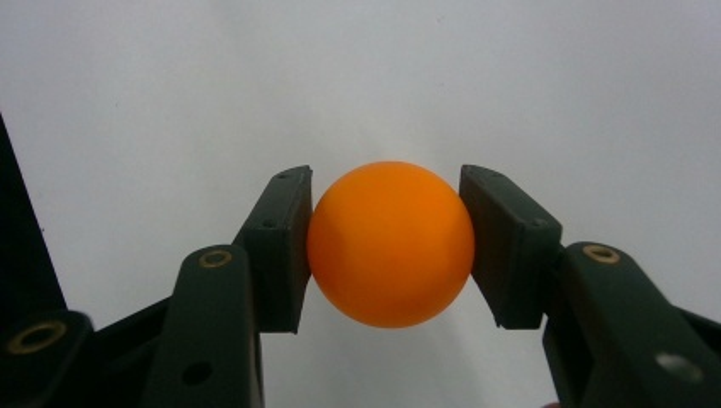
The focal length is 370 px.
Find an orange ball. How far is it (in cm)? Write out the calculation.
Position in the image: (391, 226)
Edge pixels: (308, 244), (473, 244)
Span in pixels = 473 - 308 = 165 px
True span ≈ 4.2 cm
Distance = focal length · true span / span in pixels = 370 · 4.2 / 165 = 9.4 cm
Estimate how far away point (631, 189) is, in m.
0.169
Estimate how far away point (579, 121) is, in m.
0.175
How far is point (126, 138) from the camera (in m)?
0.206
